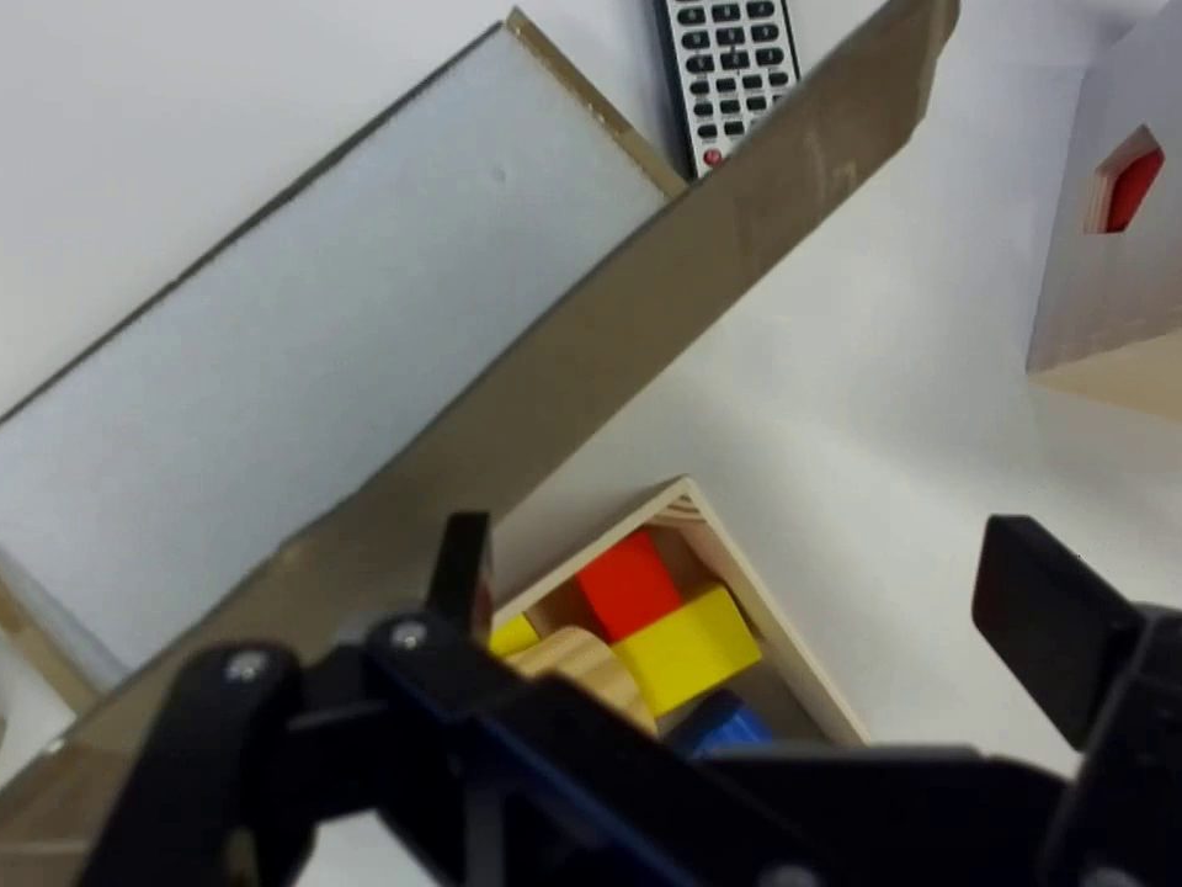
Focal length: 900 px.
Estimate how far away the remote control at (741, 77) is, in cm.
35.9
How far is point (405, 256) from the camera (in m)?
0.302
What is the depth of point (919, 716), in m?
0.348
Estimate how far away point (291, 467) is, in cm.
29.1
